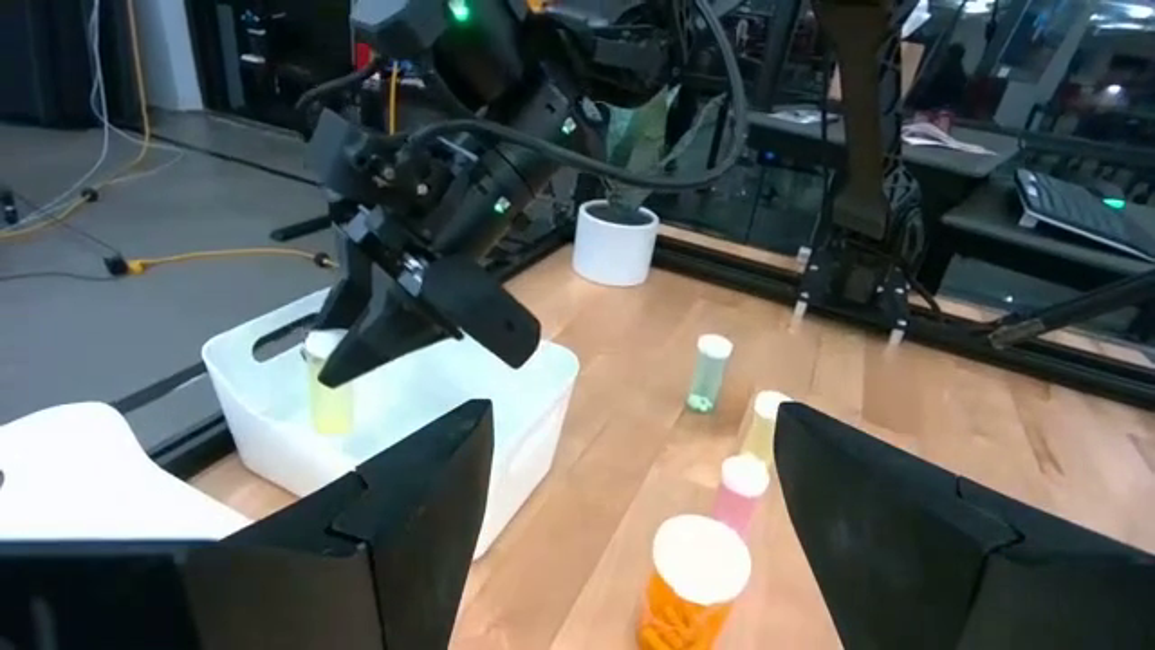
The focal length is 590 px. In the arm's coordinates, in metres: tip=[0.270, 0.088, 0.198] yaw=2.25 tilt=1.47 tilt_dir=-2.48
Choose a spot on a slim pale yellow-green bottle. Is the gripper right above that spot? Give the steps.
Slim pale yellow-green bottle: at (332, 387)
Going straight down, the gripper lands: below the picture
Offset right in the picture ≈ -0.131 m
Offset up in the picture ≈ 0.189 m
Picture right, in the arm's axes = (cos(yaw), sin(yaw)) = (cos(2.25), sin(2.25)) = (-0.628, 0.778)
Picture up, in the arm's axes = (-sin(yaw), cos(yaw)) = (-0.778, -0.628)
Move = offset right * picture right + offset up * picture up = -0.131 * (-0.628, 0.778) + 0.189 * (-0.778, -0.628) = (-0.065, -0.221) m
New position = tip + move = (0.270, 0.088) + (-0.065, -0.221) = (0.205, -0.133) m
Length of the move = sqrt((-0.065)^2 + (-0.221)^2) = 0.230 m
Lined up (within 0.02 m)? 0.230 >= 0.02, so no
